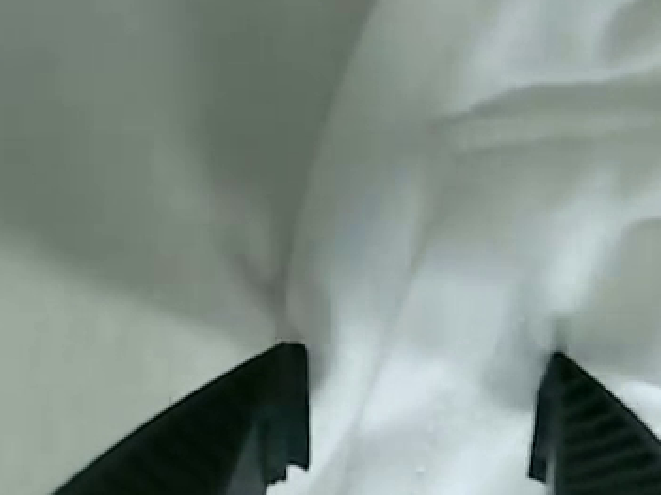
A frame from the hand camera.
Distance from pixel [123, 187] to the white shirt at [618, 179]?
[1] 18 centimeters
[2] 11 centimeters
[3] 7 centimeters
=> 3
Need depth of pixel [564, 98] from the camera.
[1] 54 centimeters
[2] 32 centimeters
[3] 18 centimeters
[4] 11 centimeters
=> 4
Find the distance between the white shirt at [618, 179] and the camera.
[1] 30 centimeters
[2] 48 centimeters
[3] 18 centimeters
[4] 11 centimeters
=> 4
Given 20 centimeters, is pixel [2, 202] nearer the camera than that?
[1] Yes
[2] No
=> 1
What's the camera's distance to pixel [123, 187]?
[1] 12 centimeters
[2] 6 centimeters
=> 1
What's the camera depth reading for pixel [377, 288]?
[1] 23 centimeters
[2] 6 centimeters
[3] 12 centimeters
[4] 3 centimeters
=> 3
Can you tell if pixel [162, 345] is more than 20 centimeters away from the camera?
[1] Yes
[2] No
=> 2
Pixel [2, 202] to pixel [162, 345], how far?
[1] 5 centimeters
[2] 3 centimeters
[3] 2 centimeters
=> 2
